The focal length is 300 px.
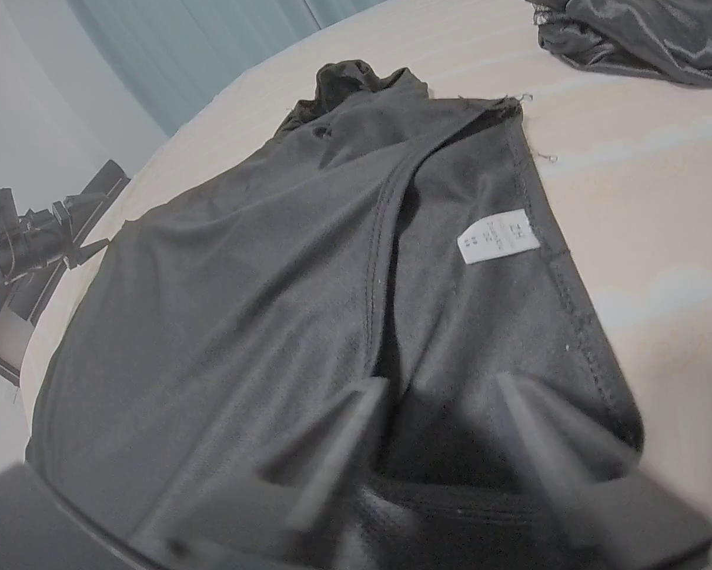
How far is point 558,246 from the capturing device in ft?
0.318

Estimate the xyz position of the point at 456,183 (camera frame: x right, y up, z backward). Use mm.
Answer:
(46, 47, -132)

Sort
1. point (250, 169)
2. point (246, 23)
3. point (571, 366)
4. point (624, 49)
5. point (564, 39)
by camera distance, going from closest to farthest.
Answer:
point (571, 366), point (624, 49), point (564, 39), point (250, 169), point (246, 23)

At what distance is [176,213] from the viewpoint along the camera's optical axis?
337mm

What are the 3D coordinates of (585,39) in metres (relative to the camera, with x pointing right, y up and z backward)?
(0.146, 0.160, -0.121)

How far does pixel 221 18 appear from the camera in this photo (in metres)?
1.284

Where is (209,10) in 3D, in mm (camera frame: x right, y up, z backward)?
(-935, 1435, -1251)

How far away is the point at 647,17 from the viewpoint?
80 mm

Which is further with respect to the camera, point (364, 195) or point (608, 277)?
point (364, 195)

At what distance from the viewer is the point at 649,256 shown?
0.076m

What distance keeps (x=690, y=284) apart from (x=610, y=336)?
0.117 ft

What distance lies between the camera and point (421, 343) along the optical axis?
11.2cm

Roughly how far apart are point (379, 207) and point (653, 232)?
0.122 meters

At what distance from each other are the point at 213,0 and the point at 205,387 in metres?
2.002

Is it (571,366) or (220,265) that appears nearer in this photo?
(571,366)

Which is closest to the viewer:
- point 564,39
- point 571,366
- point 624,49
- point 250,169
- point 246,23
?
point 571,366

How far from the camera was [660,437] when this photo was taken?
0.056m

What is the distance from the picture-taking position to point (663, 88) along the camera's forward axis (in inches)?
3.65

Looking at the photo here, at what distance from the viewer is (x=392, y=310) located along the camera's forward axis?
12.5 centimetres

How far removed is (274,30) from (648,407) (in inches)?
75.13

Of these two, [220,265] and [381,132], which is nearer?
[381,132]

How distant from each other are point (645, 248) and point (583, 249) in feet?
0.079

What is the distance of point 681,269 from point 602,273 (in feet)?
0.097
